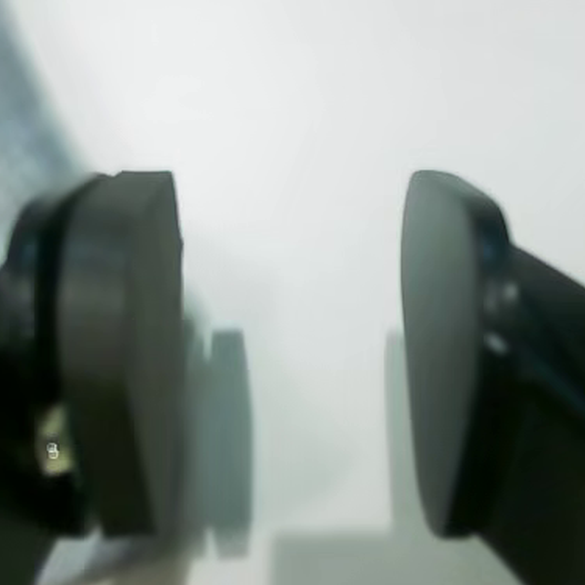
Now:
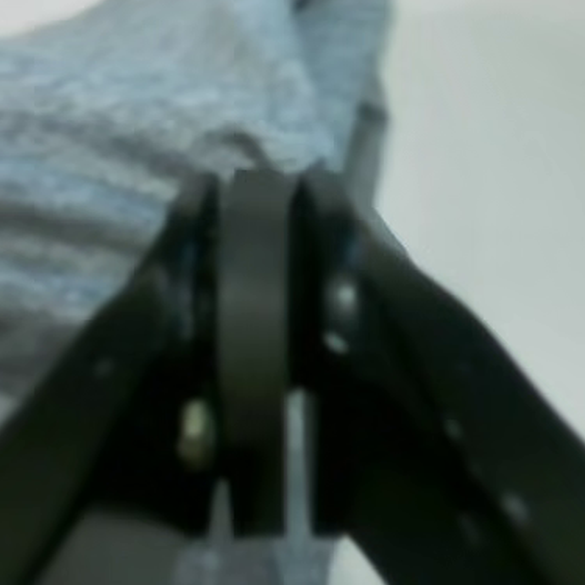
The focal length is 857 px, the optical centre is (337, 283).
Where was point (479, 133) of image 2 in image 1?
out of view
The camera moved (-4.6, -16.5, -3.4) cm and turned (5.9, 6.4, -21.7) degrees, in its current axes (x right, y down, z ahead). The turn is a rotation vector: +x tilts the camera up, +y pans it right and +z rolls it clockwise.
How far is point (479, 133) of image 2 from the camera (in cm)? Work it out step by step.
In image 1: out of view, so can't triangulate
Depth by eye ≈ 23.6 cm
